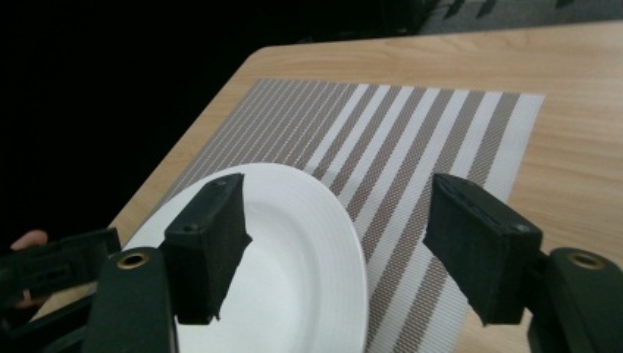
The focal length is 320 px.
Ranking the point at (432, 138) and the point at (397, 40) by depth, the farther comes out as the point at (397, 40).
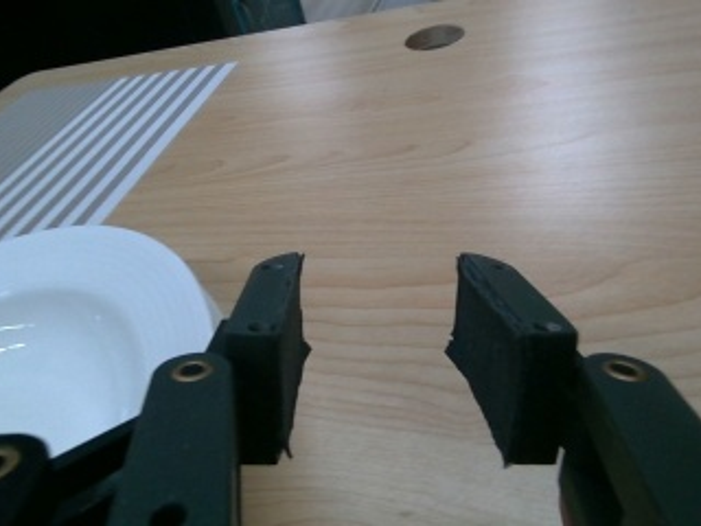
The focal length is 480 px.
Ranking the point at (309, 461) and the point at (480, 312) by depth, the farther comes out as the point at (309, 461).
